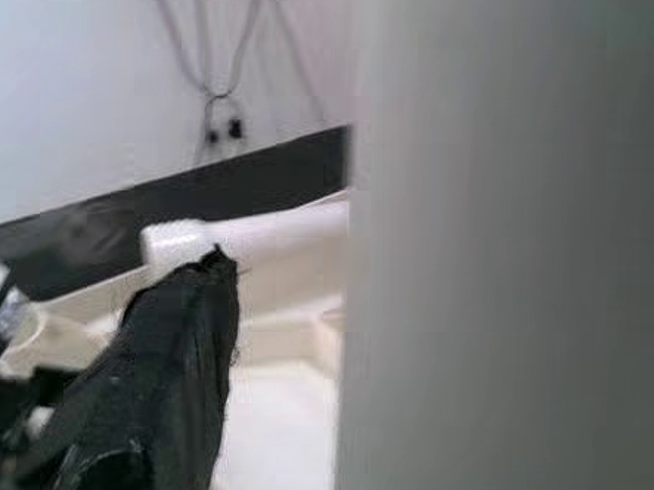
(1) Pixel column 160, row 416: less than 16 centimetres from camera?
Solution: Yes
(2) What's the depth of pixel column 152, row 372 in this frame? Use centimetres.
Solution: 7.0 centimetres
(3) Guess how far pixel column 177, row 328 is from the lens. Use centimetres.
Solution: 7.8 centimetres
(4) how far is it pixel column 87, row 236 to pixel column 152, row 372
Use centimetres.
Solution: 52.3 centimetres
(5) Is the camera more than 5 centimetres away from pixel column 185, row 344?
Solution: Yes
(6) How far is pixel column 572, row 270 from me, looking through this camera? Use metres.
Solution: 0.041 metres
